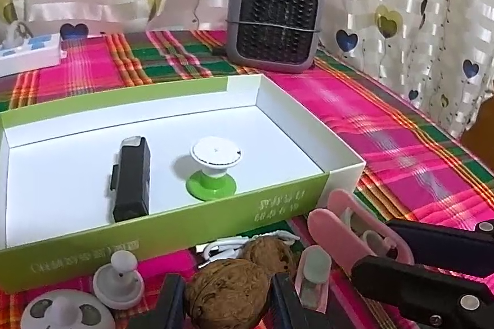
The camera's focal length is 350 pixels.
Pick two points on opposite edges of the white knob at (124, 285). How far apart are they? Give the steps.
Physical size ≈ 2.6 cm
Endpoints: (103, 264), (140, 301)
Size in the image = √((140 - 103)² + (301 - 264)²) = 52 px
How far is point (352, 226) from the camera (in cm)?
14.2
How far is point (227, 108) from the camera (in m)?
0.33
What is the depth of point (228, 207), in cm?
18.7
